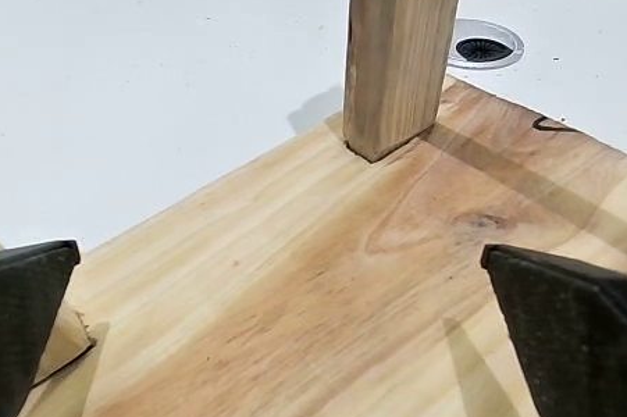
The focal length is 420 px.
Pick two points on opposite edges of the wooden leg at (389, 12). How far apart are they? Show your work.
Physical size ~ 3.7 cm
Opposite edges: (351, 11), (454, 16)
Size in pixels = sqrt((454 - 351)**2 + (16 - 11)**2) = 103 px
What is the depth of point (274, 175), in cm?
15.9
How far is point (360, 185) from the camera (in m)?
0.153
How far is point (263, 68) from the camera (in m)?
0.241
